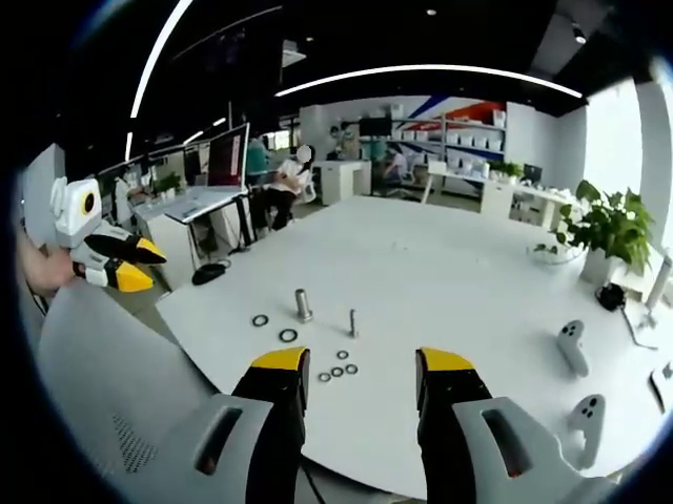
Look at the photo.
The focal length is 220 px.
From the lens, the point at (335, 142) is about 511.6 cm away.
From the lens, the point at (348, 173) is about 368.3 cm away.
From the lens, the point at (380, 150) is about 402.2 cm away.
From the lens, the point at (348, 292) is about 47.4 cm away.
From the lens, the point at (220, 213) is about 199.0 cm away.
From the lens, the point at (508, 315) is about 37.0 cm away.
